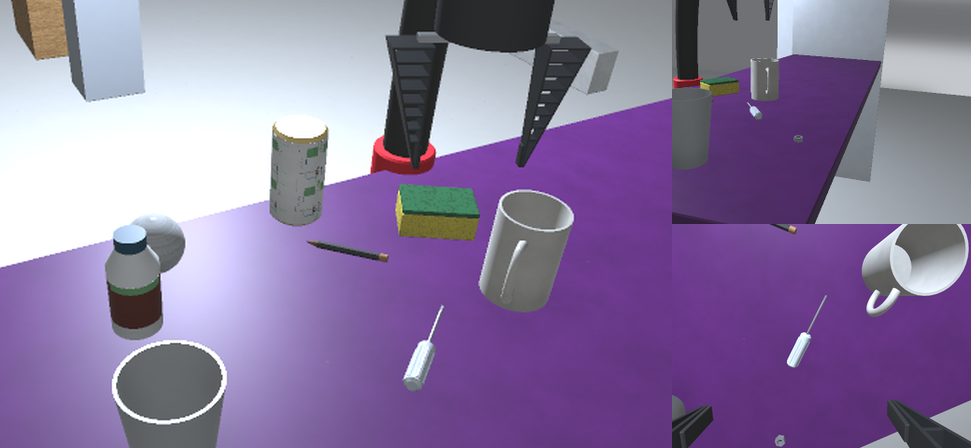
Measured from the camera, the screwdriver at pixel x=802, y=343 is 29.1cm away.
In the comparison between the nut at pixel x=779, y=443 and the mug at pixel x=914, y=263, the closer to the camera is the mug.
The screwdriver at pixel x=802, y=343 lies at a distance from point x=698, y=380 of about 18.7cm.
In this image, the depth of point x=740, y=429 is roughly 33.7cm.
